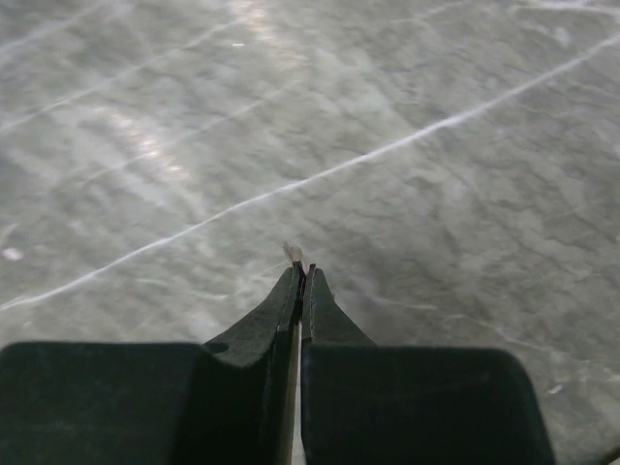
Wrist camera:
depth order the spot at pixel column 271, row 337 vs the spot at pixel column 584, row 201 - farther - the spot at pixel column 584, row 201
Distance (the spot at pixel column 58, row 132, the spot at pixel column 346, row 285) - 15.4cm
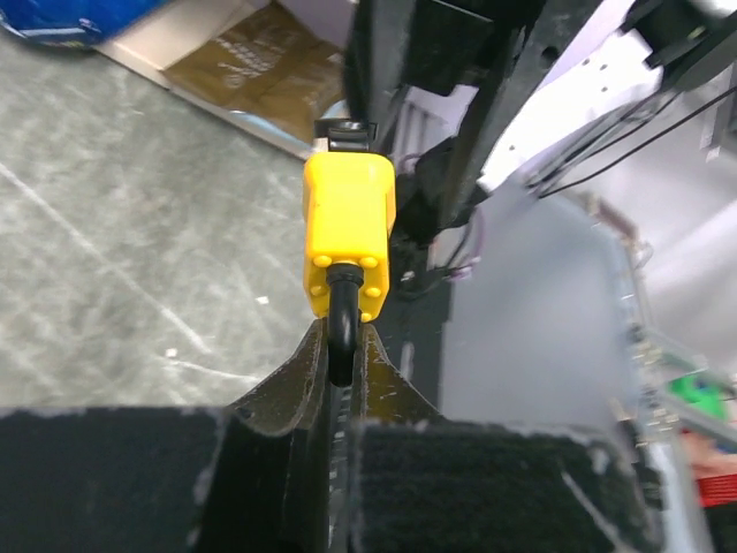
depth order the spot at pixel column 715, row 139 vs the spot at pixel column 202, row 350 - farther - the spot at pixel column 715, row 139
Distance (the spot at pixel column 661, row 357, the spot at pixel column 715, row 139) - 39.6cm
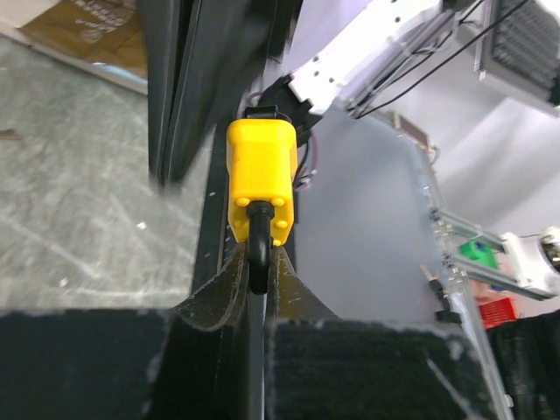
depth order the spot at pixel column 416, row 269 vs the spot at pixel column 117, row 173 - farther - the spot at pixel column 416, row 269
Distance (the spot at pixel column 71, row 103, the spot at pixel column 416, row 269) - 64.6cm
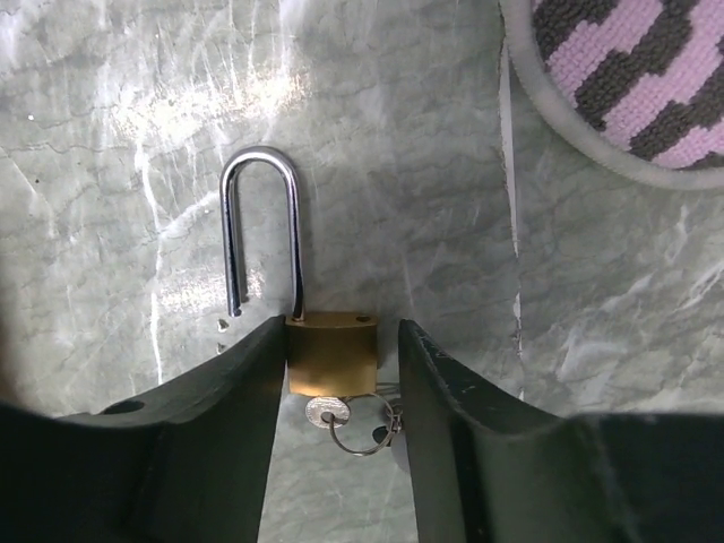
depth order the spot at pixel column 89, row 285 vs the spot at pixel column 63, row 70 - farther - the spot at pixel column 89, row 285
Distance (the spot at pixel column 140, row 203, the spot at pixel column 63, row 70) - 4.0cm
